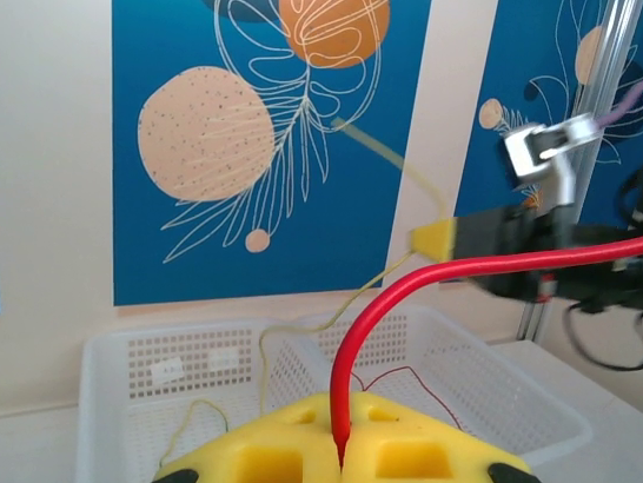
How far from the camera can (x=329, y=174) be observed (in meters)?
0.680

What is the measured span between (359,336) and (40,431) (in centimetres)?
62.4

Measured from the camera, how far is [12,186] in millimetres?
522

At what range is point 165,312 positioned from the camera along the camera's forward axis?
2.110 ft

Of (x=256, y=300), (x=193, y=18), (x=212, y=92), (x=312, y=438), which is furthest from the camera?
(x=256, y=300)

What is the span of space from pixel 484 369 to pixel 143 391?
473 millimetres

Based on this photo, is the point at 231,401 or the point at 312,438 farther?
the point at 231,401

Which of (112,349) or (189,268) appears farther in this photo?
(189,268)

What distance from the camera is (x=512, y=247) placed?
0.320 metres

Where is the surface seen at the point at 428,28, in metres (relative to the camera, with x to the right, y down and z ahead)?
(0.156, -0.311, 0.671)

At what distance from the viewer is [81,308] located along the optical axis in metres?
0.594

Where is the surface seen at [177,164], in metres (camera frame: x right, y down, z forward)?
(-0.181, -0.097, 0.587)

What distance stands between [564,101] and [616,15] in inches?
6.38

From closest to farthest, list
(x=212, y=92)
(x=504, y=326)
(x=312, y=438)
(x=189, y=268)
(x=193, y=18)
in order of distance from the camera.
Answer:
(x=312, y=438) → (x=193, y=18) → (x=212, y=92) → (x=189, y=268) → (x=504, y=326)

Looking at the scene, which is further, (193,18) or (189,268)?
(189,268)

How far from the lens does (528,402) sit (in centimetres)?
59.3

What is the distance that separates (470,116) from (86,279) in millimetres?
618

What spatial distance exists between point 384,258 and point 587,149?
46.0 centimetres

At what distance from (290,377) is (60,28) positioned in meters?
0.483

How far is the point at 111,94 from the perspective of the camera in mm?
533

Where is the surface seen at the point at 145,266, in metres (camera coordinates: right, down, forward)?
(-0.230, 0.033, 0.612)

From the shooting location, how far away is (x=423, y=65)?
0.687m

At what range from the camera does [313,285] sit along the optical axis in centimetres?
73.0
